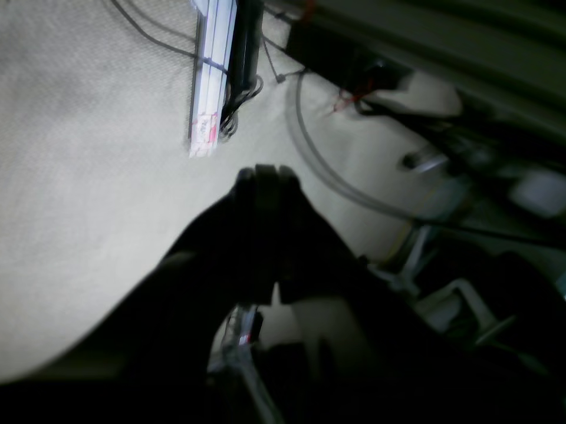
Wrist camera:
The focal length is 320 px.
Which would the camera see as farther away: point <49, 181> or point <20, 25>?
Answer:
point <49, 181>
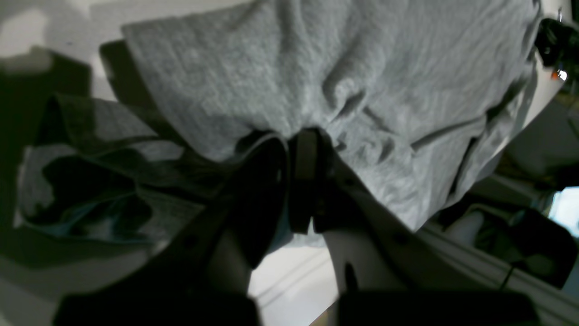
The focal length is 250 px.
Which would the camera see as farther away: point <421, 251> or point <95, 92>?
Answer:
point <95, 92>
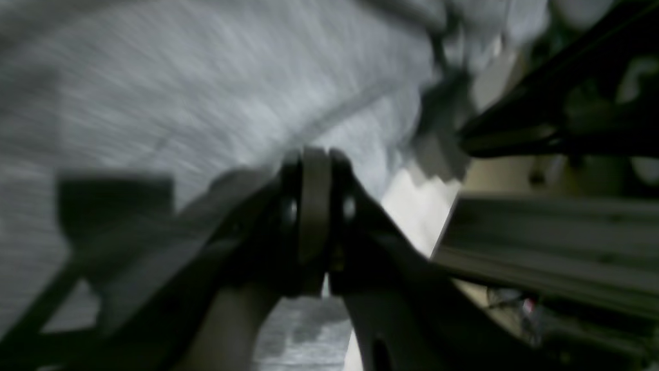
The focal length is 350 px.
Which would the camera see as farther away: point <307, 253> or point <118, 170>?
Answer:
point <118, 170>
